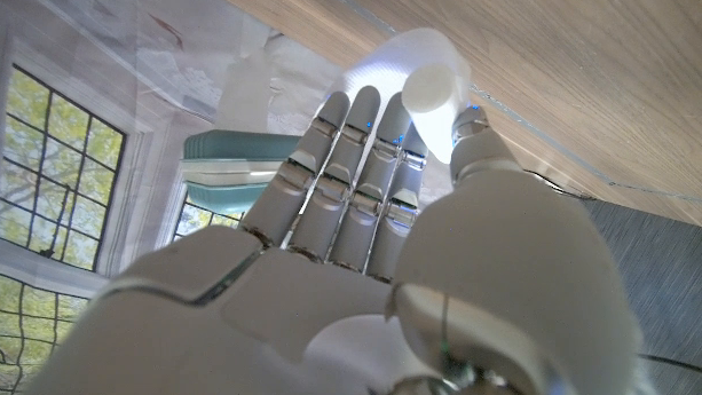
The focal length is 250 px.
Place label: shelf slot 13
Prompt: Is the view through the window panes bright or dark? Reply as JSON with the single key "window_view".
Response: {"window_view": "bright"}

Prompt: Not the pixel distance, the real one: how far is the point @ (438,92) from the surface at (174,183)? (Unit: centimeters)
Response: Going straight from the point @ (438,92) to the surface at (174,183) covers 56.4 centimeters.

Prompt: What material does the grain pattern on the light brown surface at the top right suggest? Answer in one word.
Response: Wood

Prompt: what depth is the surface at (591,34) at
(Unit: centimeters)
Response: The surface at (591,34) sits 18.3 centimeters from the camera.

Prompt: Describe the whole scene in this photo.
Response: A pale robotic hand with jointed grey fingers reaches toward a whitish, rounded object near a light brown wood-grained surface. A teal and white item is beside the fingers, and windows with dark grid bars show greenery on the left. A dark grey surface is visible on the right.

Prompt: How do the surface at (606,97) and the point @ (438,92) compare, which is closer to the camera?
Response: The nearer to the camera, of the surface at (606,97) and the point @ (438,92), is the point @ (438,92).

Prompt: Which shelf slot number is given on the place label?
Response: The label gives shelf slot 13.

